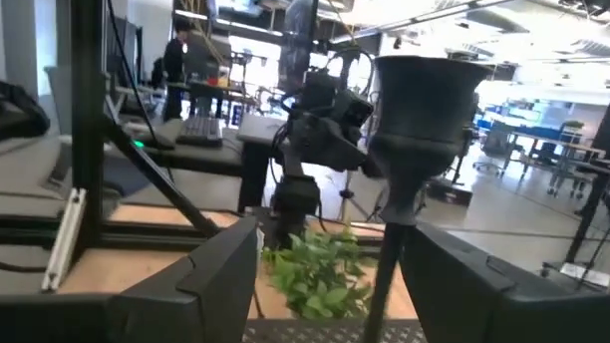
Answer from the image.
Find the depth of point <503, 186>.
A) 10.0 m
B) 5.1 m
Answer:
B) 5.1 m
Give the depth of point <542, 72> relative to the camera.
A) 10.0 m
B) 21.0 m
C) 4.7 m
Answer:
C) 4.7 m
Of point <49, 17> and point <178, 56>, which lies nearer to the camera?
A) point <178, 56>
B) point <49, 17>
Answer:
A) point <178, 56>
